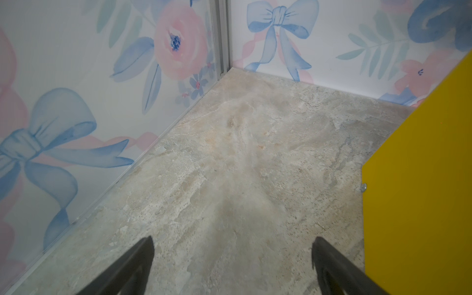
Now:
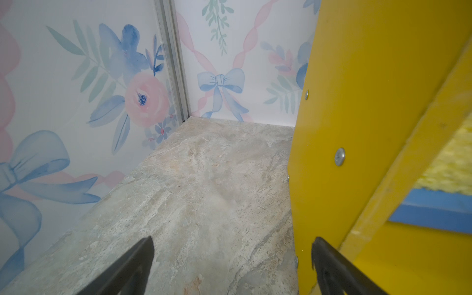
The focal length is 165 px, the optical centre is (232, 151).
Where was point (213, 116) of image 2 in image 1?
[260, 70]
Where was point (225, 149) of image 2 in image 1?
[274, 124]
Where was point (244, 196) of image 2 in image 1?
[297, 202]
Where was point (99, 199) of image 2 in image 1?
[131, 164]
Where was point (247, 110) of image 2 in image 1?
[308, 66]
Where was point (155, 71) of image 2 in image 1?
[192, 0]
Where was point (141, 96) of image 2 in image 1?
[174, 38]
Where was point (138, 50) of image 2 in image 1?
out of view
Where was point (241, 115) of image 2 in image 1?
[298, 71]
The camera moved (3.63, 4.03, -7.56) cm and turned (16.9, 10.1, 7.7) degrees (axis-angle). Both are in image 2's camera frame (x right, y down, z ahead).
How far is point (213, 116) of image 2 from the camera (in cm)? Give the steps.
Match in image 1: (260, 70)
Lens distortion: small
Without the rotation = (260, 70) rotated by (-16.9, -10.1, -7.7) degrees = (222, 124)
Disparity in x = 222 - 213 = 9 px, too small to triangulate
Depth by eye ~ 54.2 cm
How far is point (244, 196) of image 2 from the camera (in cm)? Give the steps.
Match in image 1: (297, 202)
Lens distortion: small
Without the rotation = (297, 202) rotated by (-16.9, -10.1, -7.7) degrees = (282, 249)
Disparity in y = 249 - 196 = 53 px
Pixels from centre = 249 - 151 = 98 px
Depth = (focal length * move down - pixels from centre * move ahead) / disparity = (165 * 4.03 - 98 * (-7.56)) / 53 = (664.95 - (-740.88)) / 53 = 1405.83 / 53 = 26.5 cm
